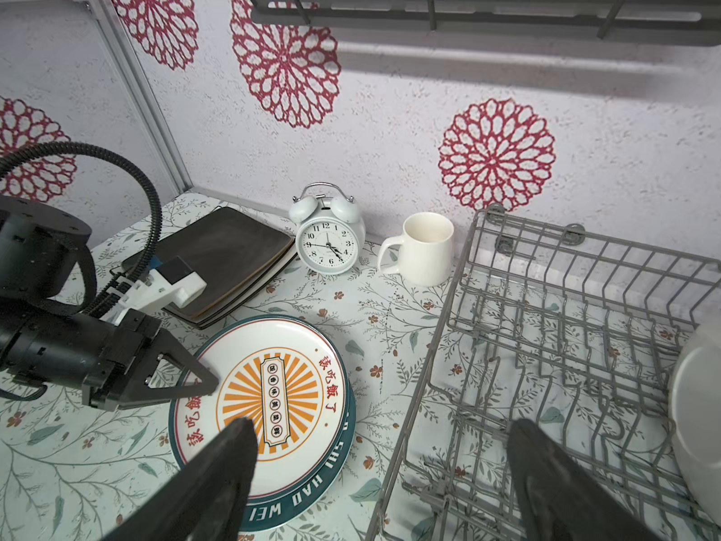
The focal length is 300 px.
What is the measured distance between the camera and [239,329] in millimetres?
399

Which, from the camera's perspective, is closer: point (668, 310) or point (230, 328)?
point (230, 328)

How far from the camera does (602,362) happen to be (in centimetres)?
38.9

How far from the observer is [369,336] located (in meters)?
0.45

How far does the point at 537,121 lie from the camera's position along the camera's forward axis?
39.5cm

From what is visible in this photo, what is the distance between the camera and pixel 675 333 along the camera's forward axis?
1.343 ft

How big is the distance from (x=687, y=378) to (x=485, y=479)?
0.23m

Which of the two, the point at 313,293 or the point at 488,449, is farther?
the point at 313,293

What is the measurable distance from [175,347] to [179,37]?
55.2 cm

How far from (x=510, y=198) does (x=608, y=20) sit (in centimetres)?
25.9

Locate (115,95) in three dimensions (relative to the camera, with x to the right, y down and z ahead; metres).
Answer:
(-0.503, -0.338, 0.659)

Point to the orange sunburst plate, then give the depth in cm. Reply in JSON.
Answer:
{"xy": [271, 402], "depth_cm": 35.9}

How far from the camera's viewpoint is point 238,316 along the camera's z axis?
1.594ft

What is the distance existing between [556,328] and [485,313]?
0.10 metres

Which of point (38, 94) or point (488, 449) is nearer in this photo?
point (488, 449)

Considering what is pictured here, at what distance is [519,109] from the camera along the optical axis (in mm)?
396

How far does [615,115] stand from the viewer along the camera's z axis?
1.151 feet

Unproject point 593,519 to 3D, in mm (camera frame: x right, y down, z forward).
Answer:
(49, 49, 60)
